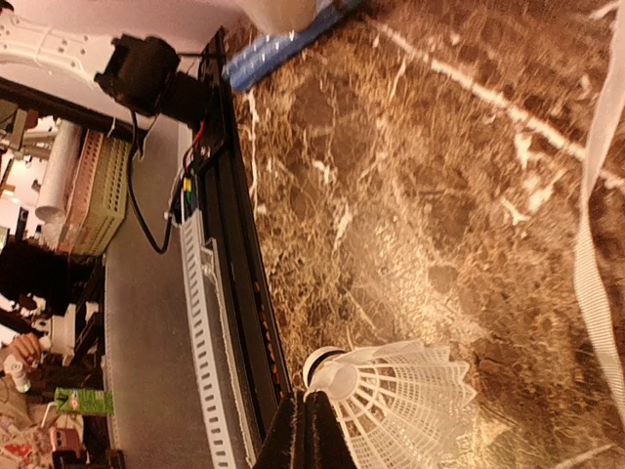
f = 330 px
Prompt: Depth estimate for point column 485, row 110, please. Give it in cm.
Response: I'd say 16.4 centimetres.

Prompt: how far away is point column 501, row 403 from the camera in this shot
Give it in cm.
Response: 12.7 centimetres, roughly.

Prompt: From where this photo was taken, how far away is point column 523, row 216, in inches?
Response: About 5.5 inches.

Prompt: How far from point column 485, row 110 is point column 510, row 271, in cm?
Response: Best guess: 9.2 centimetres.

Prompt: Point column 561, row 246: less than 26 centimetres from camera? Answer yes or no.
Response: Yes

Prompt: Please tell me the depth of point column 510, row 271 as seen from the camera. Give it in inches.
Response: The depth is 5.5 inches.

